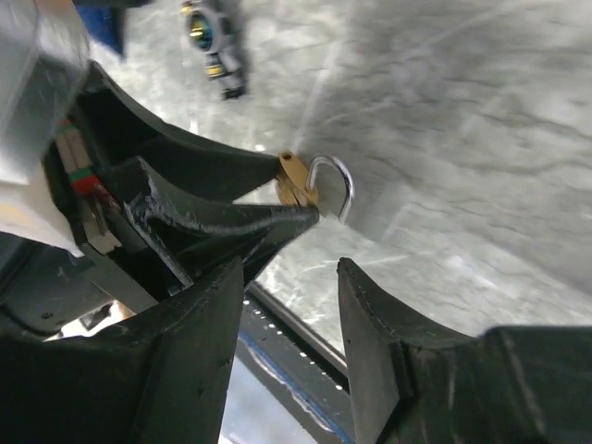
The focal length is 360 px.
sideways move to the grey panda charm located at [208, 23]	Left by 5.0 cm
the grey panda charm located at [208, 23] axial distance ahead of gripper	13.5 cm
